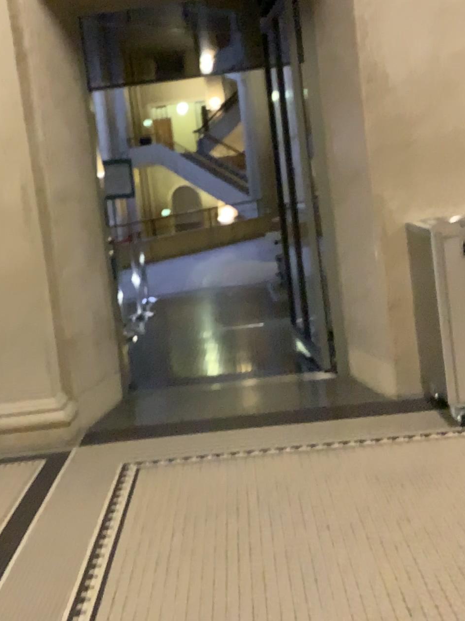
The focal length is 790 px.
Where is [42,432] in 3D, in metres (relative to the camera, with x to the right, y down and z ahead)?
(-1.09, 0.69, 4.50)

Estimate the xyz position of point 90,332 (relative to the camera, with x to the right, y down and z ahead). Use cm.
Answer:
(-89, 14, 492)

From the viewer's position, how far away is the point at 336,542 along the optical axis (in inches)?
121

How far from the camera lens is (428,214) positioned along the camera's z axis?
14.9 ft

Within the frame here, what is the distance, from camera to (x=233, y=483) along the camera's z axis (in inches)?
146

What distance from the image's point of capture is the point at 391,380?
15.7 feet

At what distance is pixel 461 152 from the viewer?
4437mm

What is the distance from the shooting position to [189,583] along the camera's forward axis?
2866 mm

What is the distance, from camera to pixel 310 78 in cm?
491

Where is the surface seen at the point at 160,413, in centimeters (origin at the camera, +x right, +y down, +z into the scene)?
(-44, 62, 480)

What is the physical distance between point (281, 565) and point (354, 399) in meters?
1.96

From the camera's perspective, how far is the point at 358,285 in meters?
4.92

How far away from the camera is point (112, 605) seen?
9.12 ft
